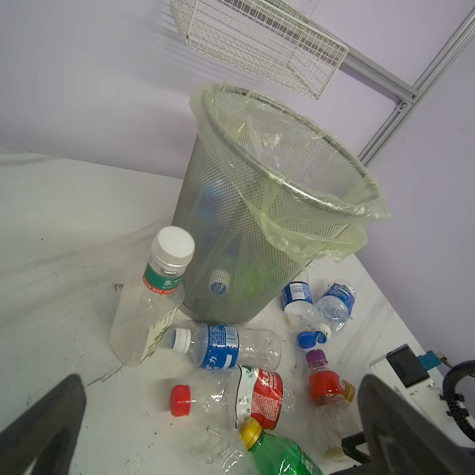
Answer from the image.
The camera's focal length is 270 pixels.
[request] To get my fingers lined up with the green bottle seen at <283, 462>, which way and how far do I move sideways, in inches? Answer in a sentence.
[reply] That's 2.8 in to the right.
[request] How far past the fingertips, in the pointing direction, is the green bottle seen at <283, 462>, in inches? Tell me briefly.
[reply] Roughly 4.2 in ahead of the tips.
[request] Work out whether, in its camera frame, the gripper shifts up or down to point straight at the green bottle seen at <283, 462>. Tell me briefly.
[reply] Down in the wrist-cam view.
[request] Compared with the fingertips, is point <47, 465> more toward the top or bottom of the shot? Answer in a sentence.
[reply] Point <47, 465> is closer to the bottom edge than the fingertips.
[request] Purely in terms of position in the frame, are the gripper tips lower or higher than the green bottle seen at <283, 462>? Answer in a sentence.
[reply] The gripper tips are higher in the frame.
